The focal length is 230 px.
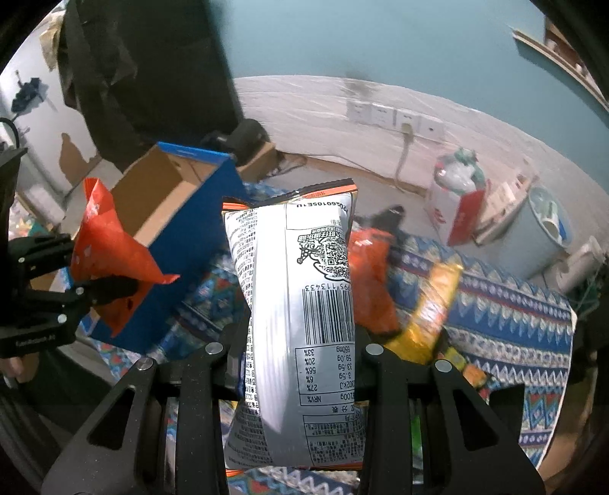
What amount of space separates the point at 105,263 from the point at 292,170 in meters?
0.97

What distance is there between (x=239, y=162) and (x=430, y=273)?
2.713ft

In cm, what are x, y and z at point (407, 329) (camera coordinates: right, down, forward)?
(12.5, 9.2, 22.8)

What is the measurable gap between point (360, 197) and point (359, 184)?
0.228ft

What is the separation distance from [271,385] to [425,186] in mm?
935

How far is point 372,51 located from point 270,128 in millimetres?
580

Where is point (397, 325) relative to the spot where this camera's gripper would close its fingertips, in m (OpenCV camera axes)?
(0.113, 0.051, 0.105)

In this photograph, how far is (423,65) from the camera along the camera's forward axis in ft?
1.47

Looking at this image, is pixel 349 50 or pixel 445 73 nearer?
pixel 445 73

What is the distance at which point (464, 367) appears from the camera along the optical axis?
19.0 centimetres

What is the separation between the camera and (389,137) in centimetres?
71.9

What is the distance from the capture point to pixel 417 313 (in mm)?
239

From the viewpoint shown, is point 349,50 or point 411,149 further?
point 411,149

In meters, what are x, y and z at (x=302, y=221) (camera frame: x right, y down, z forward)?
(0.003, -0.010, 0.096)

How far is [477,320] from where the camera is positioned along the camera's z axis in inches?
9.26

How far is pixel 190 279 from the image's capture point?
12.55 inches

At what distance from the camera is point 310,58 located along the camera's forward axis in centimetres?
60.4

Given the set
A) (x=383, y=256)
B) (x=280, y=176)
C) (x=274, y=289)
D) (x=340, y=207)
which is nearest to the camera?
(x=274, y=289)

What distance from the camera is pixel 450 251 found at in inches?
11.06

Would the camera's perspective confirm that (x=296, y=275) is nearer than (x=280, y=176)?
Yes

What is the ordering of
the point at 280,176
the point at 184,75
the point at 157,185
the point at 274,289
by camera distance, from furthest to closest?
1. the point at 280,176
2. the point at 184,75
3. the point at 157,185
4. the point at 274,289

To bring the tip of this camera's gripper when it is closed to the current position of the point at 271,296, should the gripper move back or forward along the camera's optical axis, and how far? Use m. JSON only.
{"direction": "back", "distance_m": 0.048}

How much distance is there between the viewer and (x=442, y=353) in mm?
211

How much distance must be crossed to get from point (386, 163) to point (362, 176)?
12.9 cm

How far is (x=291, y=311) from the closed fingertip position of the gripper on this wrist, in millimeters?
54

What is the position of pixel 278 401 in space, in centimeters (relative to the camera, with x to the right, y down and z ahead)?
(-0.5, 5.0, 6.4)

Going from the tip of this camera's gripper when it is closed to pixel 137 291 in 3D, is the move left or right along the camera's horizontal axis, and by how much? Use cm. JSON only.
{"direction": "left", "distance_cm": 12.4}
